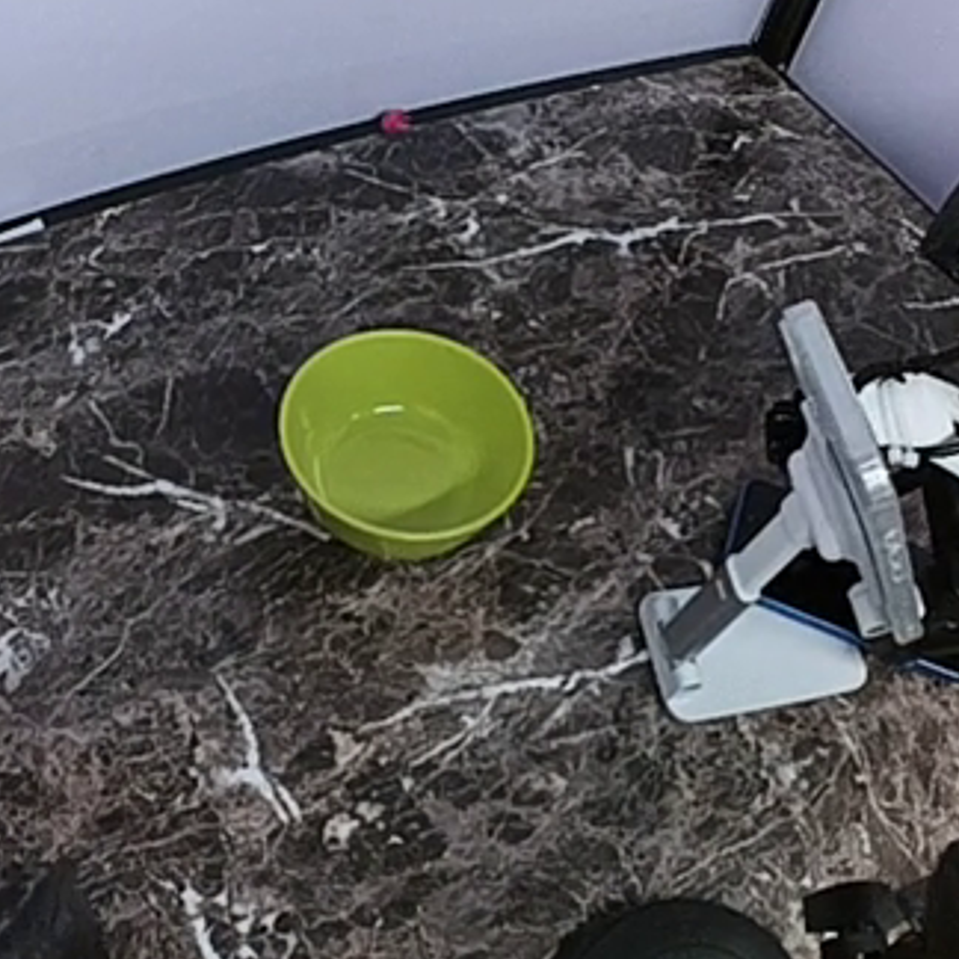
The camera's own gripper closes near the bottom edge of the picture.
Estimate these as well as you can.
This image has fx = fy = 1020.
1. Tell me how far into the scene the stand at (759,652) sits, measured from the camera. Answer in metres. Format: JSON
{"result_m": 0.460}
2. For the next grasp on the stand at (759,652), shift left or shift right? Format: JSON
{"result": "right"}
